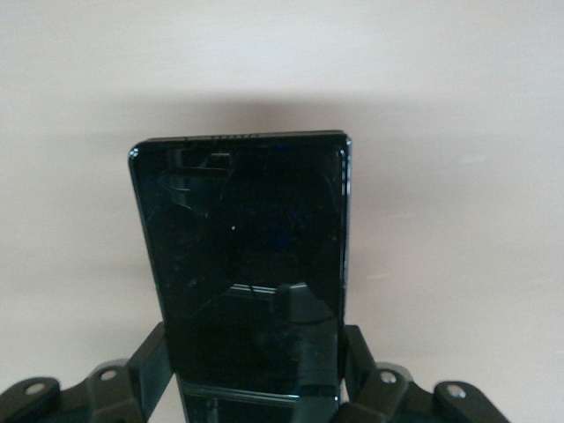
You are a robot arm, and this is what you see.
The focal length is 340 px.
Give the depth of the black phone at (247, 256) relative to the camera. No need to be exact.
Answer:
About 117 mm
Can you tell me which is farther away, the surface at (537, 157) or the surface at (516, 311)?
Answer:
The surface at (516, 311)
Please report the distance between the lens and the surface at (136, 63). No need to be exact.
Answer:
About 179 mm
